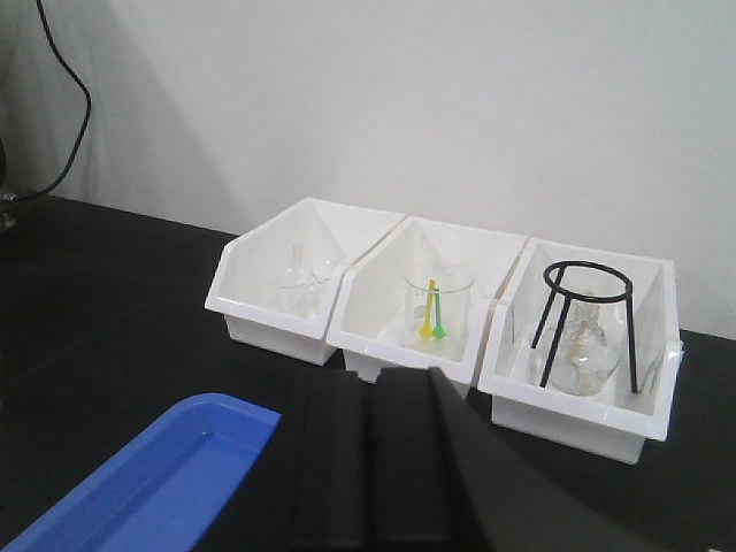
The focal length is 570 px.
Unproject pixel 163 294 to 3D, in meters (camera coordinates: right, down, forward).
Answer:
(-0.280, 0.051, 0.788)

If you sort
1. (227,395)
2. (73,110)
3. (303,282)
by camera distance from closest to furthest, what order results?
1. (227,395)
2. (303,282)
3. (73,110)

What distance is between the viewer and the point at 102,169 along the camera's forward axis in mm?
1060

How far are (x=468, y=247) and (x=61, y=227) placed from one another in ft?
2.379

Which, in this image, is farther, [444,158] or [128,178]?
[128,178]

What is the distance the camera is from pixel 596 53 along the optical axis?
0.641 metres

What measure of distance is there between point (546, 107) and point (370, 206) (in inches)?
11.12

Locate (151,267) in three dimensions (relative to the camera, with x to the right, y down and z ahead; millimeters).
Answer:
(-326, 13, 864)

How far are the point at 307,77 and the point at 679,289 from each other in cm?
56.2

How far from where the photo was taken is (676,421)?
562mm

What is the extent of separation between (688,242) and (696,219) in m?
0.030

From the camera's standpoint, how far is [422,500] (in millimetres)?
81

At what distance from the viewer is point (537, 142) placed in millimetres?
704

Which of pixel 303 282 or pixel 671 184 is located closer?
pixel 671 184

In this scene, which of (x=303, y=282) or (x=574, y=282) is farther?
(x=303, y=282)

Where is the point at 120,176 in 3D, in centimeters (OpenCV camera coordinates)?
(-45.2, -15.1, 104.9)

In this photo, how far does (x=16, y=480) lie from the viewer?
0.494 metres

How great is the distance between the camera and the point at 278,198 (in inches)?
35.86

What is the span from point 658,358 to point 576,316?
0.081 meters

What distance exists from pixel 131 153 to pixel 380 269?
0.597 meters

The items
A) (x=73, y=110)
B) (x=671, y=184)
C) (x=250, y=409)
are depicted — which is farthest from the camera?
(x=73, y=110)

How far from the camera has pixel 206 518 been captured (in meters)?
0.454

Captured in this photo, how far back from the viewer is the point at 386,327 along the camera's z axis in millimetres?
695
